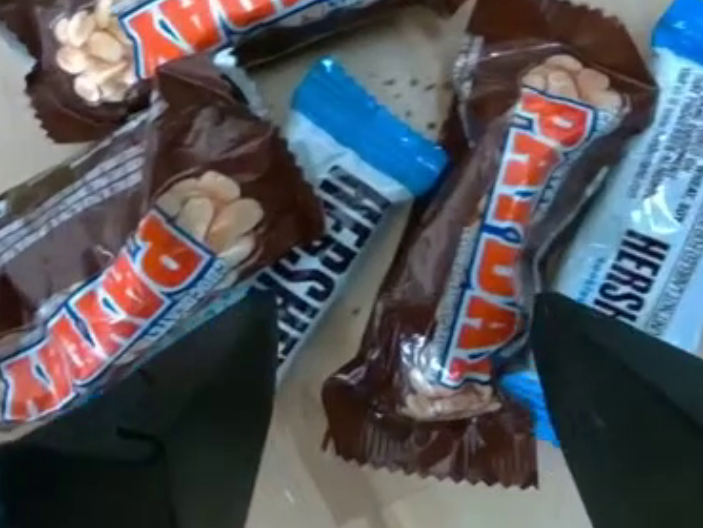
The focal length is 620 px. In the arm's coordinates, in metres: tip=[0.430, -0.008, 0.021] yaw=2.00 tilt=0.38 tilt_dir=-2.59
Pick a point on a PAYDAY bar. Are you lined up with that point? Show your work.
PAYDAY bar: pixel (502, 260)
Going straight down, the gripper lands at: (409, 317)
Gap right in the image ~ 0.016 m
Gap up in the image ~ 0.010 m
Image right, in the arm's axes = (cos(yaw), sin(yaw)) = (cos(2.00), sin(2.00)) = (-0.416, 0.909)
Image up, in the arm's axes = (-sin(yaw), cos(yaw)) = (-0.909, -0.416)
Move = gap right * image right + gap up * image up = 0.016 * (-0.416, 0.909) + 0.010 * (-0.909, -0.416) = (-0.016, 0.010) m
New position = tip + move = (0.430, -0.008) + (-0.016, 0.010) = (0.414, 0.002) m
Length of the move = sqrt((-0.016)**2 + 0.010**2) = 0.019 m
Lined up (within 0.02 m)? 0.019 < 0.02, so yes
